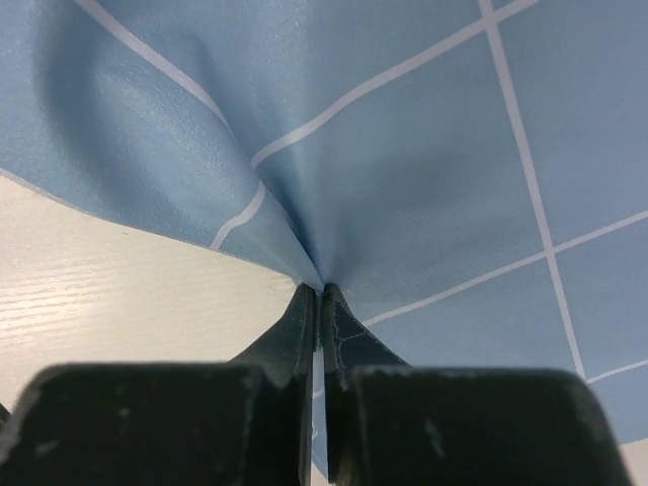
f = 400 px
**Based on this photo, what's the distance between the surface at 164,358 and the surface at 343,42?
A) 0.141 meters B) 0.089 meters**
A

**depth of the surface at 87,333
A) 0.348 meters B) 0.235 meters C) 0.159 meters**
C

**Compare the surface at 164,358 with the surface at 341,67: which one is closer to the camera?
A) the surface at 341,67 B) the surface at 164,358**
A

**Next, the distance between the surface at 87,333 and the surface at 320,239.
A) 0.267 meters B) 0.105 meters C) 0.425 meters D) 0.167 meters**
B

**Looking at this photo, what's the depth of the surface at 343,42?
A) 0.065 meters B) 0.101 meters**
B

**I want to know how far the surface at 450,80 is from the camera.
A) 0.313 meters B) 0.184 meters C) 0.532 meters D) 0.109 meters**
D

